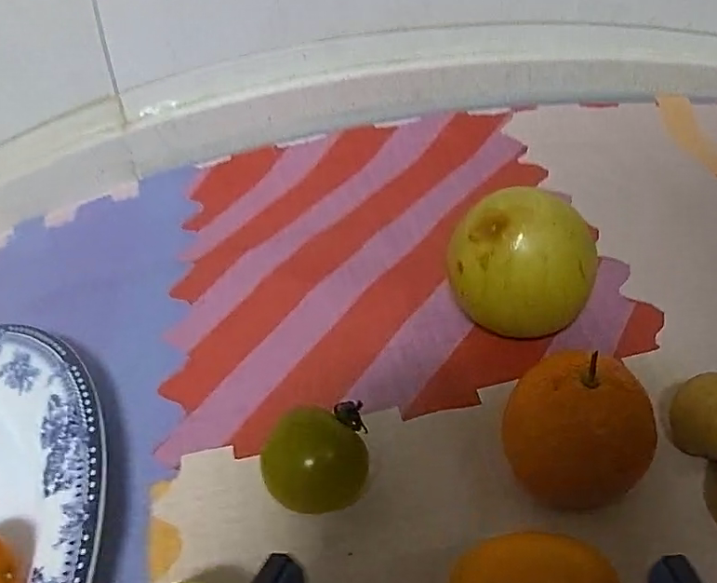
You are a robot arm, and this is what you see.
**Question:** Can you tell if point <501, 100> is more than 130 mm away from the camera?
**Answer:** Yes.

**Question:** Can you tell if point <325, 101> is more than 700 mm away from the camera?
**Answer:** No.

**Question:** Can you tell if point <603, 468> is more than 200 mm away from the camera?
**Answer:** No.

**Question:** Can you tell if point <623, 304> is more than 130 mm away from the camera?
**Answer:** Yes.

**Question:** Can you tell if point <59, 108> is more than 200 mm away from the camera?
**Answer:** Yes.

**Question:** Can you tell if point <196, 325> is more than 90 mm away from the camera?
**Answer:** Yes.

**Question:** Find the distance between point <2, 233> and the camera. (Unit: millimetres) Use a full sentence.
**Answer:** Point <2, 233> lies at roughly 305 mm from the camera.

